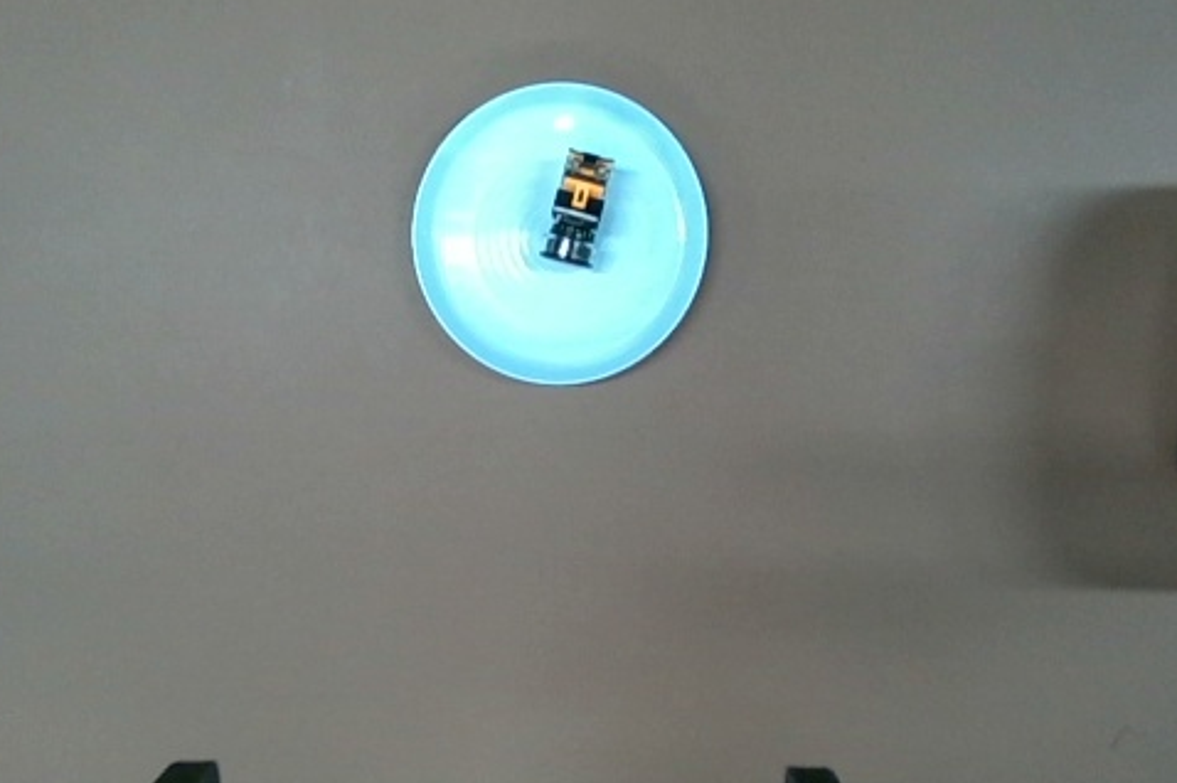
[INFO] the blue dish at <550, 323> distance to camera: 61.1 cm
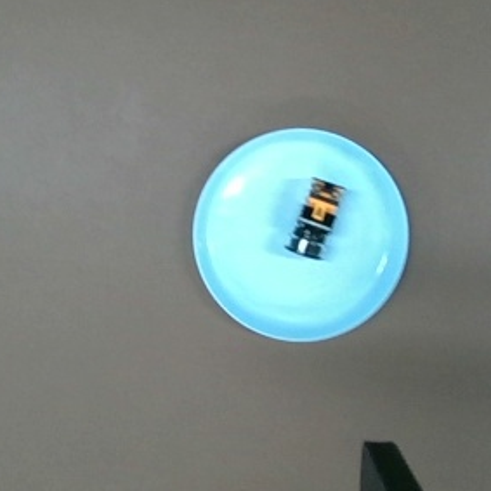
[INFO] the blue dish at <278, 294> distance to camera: 59.8 cm
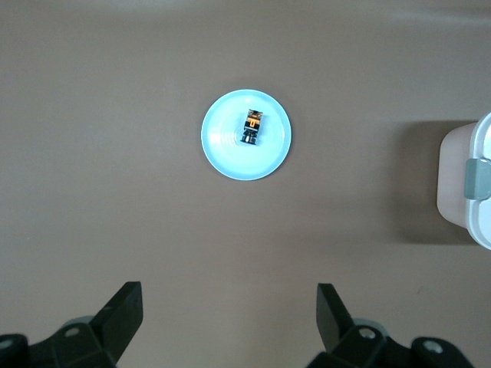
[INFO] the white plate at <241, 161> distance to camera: 62.4 cm
